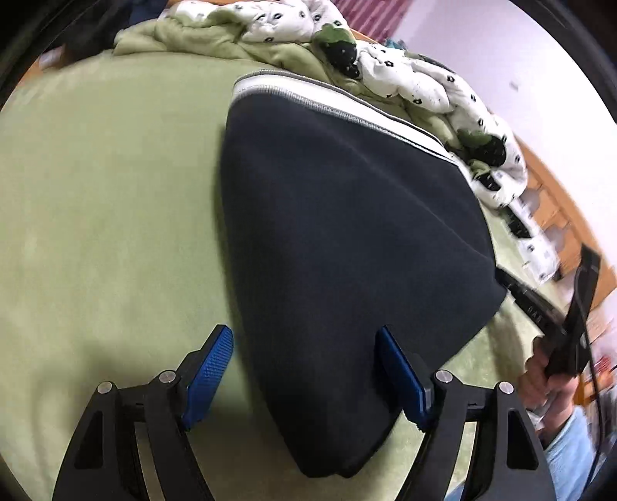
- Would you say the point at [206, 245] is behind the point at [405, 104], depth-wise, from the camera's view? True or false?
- False
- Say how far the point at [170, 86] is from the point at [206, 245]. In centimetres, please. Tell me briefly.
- Just about 31 centimetres.
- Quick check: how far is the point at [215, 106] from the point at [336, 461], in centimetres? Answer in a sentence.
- It's about 35 centimetres.
